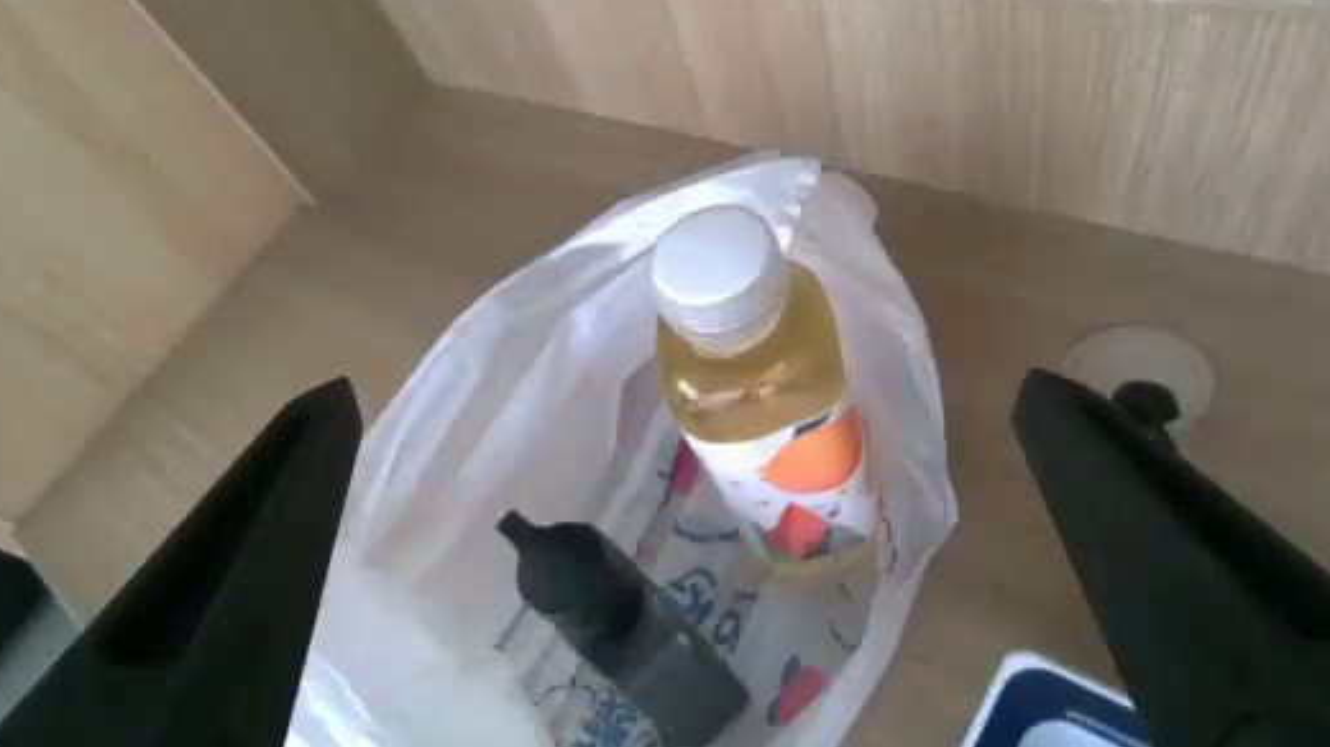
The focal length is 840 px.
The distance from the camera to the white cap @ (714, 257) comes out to 25 cm.
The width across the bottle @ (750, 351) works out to 6 cm.
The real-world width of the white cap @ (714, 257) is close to 4 cm.
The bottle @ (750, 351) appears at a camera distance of 26 cm.
